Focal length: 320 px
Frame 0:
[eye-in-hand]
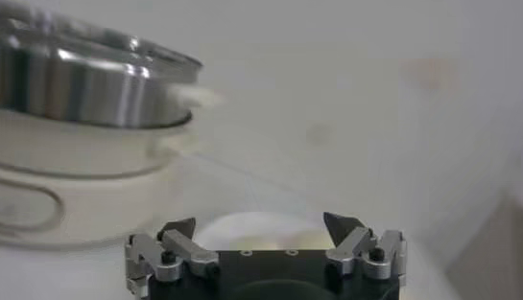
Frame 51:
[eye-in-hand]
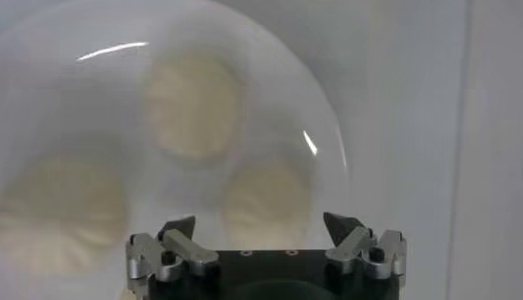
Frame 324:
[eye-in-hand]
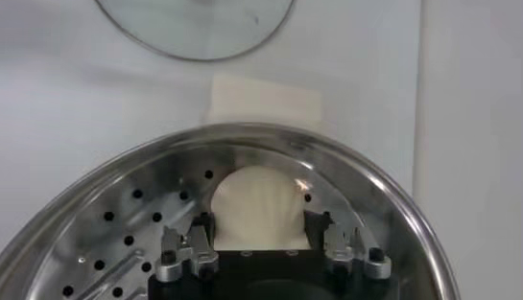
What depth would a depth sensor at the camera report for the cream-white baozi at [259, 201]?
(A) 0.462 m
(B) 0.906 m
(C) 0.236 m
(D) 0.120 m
(C)
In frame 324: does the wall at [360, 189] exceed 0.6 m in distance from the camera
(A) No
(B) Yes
(A)
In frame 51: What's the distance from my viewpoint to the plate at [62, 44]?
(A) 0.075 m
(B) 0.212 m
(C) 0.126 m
(B)
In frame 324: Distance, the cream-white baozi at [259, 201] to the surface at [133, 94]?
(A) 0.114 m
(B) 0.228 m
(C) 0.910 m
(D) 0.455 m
(B)
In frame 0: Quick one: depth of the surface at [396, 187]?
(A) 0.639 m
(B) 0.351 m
(A)
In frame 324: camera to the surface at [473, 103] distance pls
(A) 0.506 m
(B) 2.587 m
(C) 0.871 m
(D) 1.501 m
(A)
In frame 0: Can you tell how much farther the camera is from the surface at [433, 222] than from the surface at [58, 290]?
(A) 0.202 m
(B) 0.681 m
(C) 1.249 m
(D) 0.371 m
(D)
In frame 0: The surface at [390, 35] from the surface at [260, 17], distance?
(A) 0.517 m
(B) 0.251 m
(B)
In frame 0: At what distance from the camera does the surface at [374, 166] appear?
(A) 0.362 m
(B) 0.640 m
(B)
